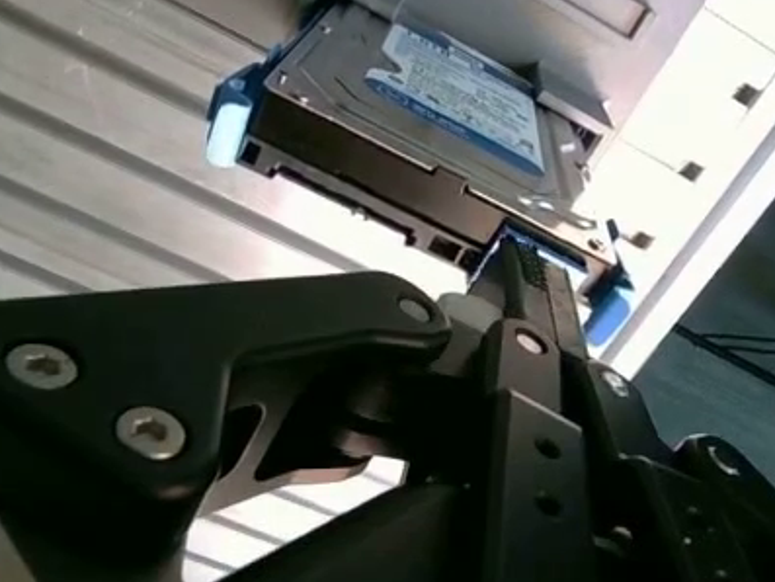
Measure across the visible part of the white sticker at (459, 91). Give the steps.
True size ≈ 5.7 cm
Endpoints: (383, 50), (538, 133)
Size in pixels = √((538 - 383)² + (133 - 50)²) = 176 px
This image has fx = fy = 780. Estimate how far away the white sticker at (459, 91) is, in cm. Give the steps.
Distance from the camera = focal length × true size / size in pixels = 780 × 5.7 / 176 = 25.3 cm
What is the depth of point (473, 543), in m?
0.079
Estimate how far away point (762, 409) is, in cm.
146.2
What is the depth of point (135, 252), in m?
0.379
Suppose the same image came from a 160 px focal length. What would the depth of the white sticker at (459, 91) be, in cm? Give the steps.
Distance from the camera = focal length × true size / size in pixels = 160 × 5.7 / 176 = 5.2 cm
